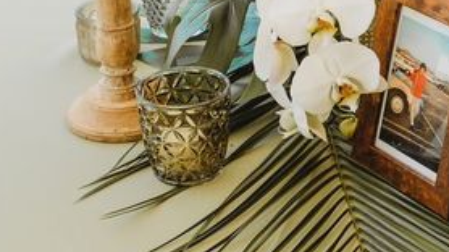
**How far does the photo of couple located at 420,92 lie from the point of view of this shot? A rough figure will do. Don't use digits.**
five feet

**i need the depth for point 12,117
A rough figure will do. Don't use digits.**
six feet

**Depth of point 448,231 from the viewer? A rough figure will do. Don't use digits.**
five feet

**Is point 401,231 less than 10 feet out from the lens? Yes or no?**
yes

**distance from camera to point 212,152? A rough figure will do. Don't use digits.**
six feet

